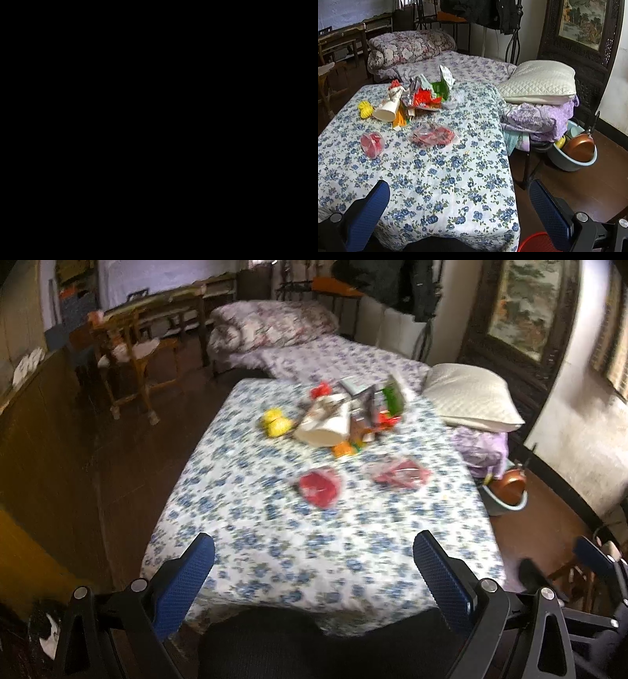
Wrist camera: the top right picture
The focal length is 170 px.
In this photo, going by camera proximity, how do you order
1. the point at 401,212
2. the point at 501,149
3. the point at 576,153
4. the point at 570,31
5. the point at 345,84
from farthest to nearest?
the point at 345,84, the point at 570,31, the point at 576,153, the point at 501,149, the point at 401,212

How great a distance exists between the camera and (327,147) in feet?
1.017

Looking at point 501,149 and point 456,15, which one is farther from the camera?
point 456,15

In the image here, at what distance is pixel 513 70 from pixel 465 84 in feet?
2.416

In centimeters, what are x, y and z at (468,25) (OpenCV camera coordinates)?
(-3.3, -117.3, 176.5)

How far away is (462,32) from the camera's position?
6.064 feet

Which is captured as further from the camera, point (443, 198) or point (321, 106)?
point (321, 106)

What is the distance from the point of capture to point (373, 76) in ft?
5.421

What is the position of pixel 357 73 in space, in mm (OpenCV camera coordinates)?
(-1624, -770, 1972)

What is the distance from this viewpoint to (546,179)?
896 mm

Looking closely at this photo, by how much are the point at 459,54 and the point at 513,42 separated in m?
0.523

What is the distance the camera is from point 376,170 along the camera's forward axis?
11.24 inches

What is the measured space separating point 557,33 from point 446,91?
1.115 metres

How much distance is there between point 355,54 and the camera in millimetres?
2152

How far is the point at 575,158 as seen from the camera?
2.855ft

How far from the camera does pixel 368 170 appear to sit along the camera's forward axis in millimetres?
282

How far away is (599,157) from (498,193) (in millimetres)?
1238

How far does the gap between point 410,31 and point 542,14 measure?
4.236 feet

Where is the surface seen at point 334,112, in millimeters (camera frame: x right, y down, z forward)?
(-1306, -147, 1237)

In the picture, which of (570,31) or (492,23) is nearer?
(570,31)

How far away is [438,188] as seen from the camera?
0.272m

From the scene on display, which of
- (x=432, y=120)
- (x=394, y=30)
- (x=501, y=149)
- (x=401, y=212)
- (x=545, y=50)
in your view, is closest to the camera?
(x=401, y=212)

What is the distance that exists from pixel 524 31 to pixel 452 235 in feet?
5.270
